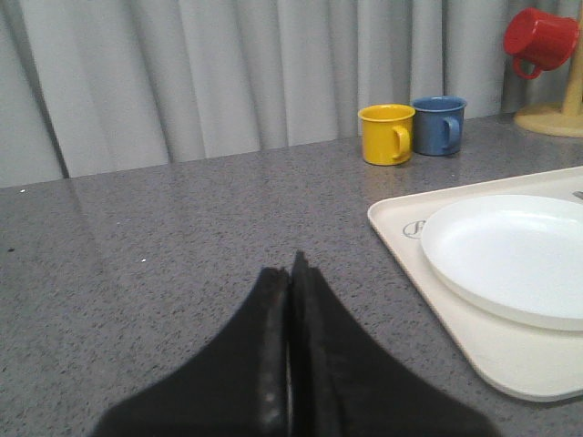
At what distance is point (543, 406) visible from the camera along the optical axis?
0.887 ft

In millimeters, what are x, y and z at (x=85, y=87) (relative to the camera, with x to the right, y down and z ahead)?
(-295, -158, 642)

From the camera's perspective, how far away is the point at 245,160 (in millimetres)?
703

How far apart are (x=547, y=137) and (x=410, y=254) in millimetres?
387

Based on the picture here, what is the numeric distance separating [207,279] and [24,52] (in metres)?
0.459

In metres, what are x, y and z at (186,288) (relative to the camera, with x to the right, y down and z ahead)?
(-0.098, 0.083, 0.412)

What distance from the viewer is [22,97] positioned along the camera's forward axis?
63.7 centimetres

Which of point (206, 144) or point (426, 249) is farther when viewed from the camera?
point (206, 144)

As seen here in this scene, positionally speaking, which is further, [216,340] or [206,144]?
[206,144]

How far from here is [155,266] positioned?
1.478 feet

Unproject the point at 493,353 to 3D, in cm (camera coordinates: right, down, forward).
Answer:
(13.8, 10.7, 30.9)

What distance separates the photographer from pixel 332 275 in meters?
0.408

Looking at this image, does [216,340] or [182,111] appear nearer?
[216,340]

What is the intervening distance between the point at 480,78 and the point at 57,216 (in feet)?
2.202

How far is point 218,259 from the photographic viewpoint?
1.476ft

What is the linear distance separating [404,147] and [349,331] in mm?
538

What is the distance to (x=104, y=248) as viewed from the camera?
494 mm

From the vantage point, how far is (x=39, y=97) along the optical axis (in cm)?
66.4

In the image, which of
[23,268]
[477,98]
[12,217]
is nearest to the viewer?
[23,268]

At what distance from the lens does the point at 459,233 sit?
448 millimetres

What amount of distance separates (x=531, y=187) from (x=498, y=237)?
12.8cm

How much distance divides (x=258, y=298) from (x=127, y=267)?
390mm

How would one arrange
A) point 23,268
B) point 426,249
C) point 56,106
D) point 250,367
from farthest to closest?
point 56,106 > point 23,268 > point 426,249 > point 250,367
